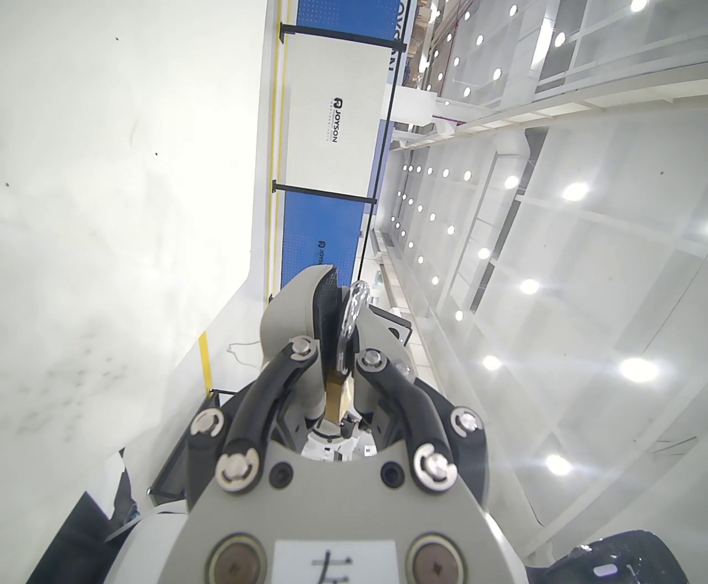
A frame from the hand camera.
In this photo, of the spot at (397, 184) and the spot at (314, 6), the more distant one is the spot at (397, 184).
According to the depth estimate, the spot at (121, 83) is 0.2 meters from the camera.
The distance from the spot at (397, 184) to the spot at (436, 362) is 7.4 meters.
